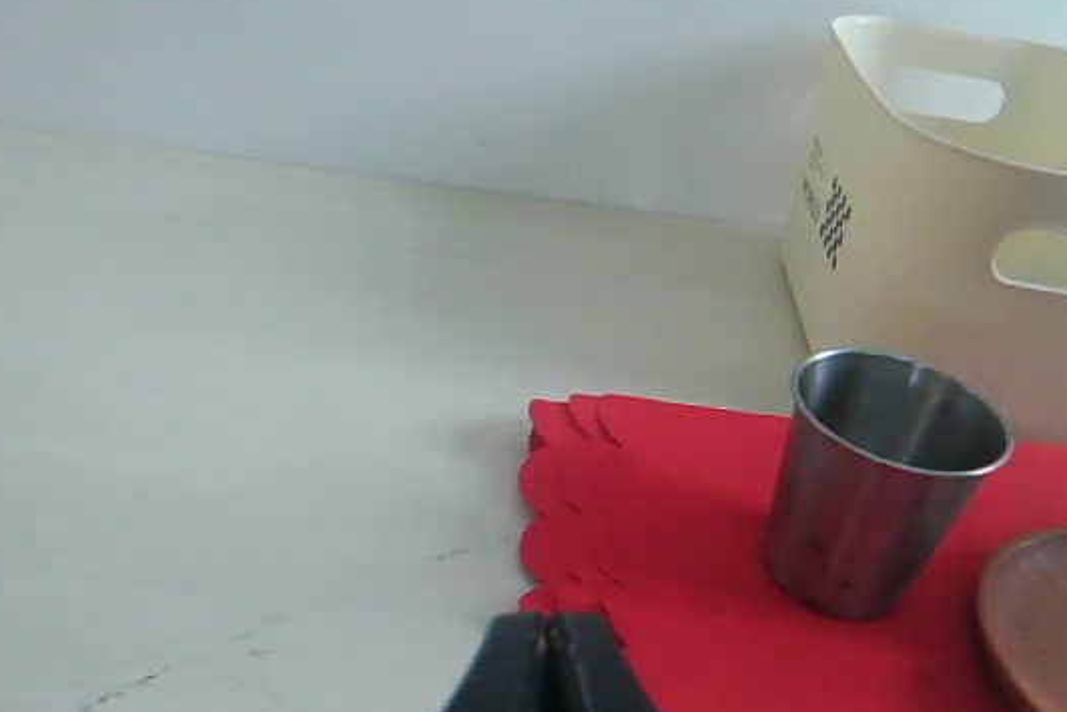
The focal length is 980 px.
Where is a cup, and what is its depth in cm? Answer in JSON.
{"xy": [881, 466], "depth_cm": 30.7}
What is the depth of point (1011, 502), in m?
0.415
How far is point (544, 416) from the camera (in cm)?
43.8
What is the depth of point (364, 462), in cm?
40.6
